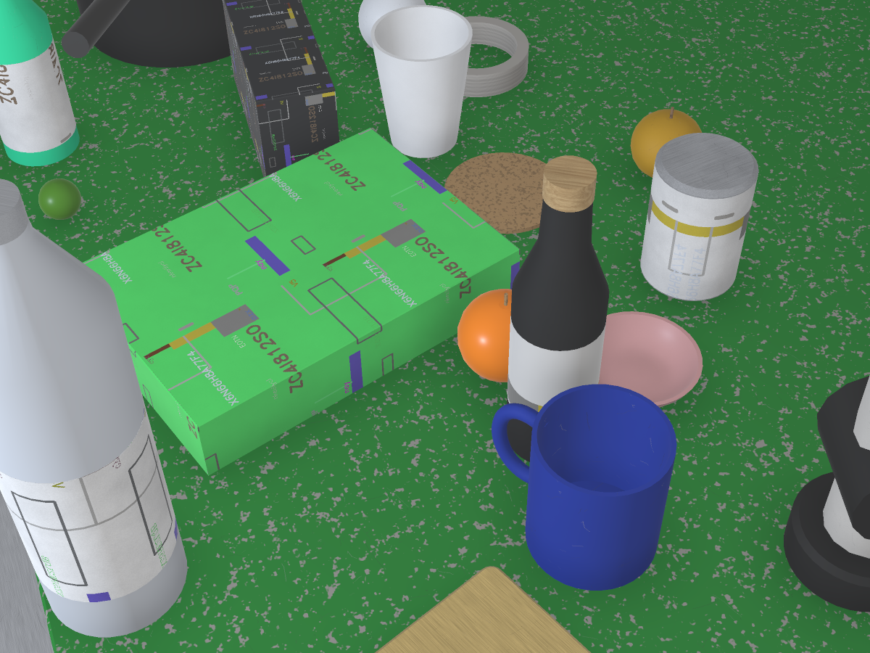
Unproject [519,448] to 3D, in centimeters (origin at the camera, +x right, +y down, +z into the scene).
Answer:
(5.8, 8.3, 85.7)

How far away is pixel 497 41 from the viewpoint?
120.3 centimetres

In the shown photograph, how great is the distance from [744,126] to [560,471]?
17.37 inches

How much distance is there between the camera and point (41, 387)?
607 millimetres

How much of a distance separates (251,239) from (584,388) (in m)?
0.302

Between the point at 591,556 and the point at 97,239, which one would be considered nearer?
the point at 591,556

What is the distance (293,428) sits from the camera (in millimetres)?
882

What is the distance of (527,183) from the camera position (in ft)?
3.474

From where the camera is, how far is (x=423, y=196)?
3.196 ft

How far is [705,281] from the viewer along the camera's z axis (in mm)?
945

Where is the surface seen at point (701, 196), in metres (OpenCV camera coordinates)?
(0.188, -0.091, 0.887)

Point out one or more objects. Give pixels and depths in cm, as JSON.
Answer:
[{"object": "can", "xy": [697, 215], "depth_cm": 89.9}, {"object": "box", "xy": [297, 292], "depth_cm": 90.2}]

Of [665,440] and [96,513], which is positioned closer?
[96,513]

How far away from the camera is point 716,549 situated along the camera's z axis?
80.8 centimetres

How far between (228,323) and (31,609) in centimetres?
87.7

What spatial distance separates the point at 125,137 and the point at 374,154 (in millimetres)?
251

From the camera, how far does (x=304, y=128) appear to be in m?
1.020

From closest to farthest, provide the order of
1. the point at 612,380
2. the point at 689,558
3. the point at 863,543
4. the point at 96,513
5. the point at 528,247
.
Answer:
the point at 96,513, the point at 863,543, the point at 689,558, the point at 612,380, the point at 528,247
